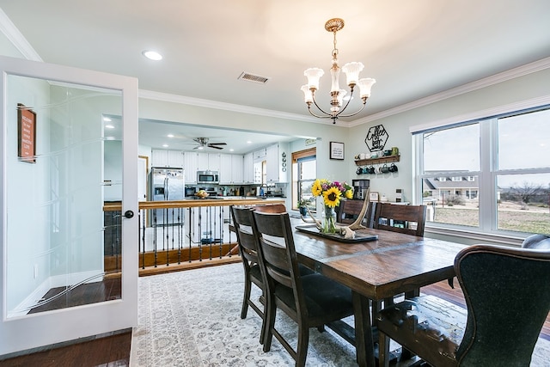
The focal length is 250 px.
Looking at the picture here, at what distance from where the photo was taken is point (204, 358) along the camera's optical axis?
1639 millimetres

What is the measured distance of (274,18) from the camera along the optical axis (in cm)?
192

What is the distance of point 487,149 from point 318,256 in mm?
3045

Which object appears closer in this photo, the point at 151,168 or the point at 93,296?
the point at 93,296

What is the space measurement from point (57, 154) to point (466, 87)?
4.55 metres

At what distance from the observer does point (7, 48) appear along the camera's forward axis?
2053mm

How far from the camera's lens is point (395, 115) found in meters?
4.13

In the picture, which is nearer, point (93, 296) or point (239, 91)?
point (93, 296)

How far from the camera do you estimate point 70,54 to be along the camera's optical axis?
2.46m

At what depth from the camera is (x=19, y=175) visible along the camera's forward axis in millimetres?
1989

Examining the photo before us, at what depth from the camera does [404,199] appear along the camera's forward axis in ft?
13.1

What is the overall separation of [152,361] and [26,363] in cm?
82

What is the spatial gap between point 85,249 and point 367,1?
3.05m

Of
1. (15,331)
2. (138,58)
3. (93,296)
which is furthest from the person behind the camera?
(138,58)

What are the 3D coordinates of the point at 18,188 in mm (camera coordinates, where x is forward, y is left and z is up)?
(1979, 2010, -40)

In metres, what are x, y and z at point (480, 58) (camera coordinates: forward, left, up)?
(2.53, -2.06, 1.25)

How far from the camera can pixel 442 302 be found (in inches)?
54.8

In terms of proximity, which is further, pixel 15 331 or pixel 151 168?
pixel 151 168

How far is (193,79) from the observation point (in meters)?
3.04

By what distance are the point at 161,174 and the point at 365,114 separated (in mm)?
5674

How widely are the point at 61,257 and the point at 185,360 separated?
1510mm

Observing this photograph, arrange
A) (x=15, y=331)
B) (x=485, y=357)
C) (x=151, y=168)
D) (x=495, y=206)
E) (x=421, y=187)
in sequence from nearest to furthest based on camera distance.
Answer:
(x=485, y=357), (x=15, y=331), (x=495, y=206), (x=421, y=187), (x=151, y=168)

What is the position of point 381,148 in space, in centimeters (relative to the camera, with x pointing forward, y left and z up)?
(436, -185, 61)
